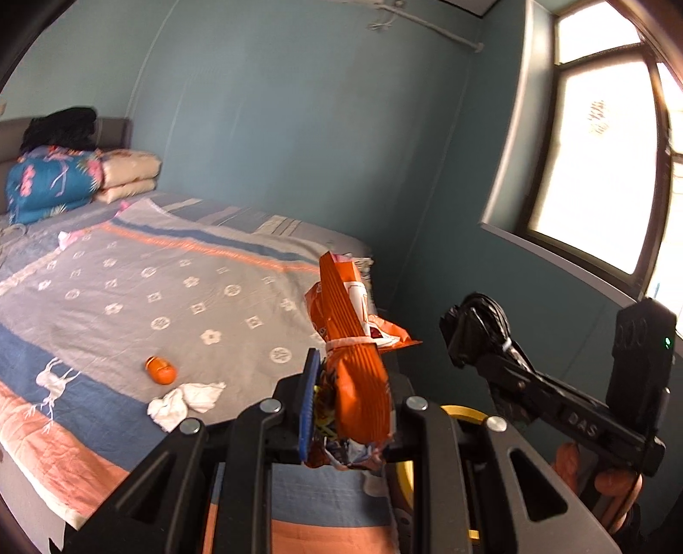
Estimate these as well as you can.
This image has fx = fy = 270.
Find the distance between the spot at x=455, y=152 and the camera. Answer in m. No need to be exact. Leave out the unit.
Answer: 1.41
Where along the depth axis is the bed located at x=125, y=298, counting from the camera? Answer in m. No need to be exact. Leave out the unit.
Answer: 0.51
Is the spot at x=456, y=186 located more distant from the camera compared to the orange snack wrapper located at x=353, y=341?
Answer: yes
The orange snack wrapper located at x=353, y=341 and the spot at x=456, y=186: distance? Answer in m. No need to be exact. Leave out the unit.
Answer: 1.45
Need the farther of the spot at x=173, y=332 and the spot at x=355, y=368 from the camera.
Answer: spot at x=173, y=332
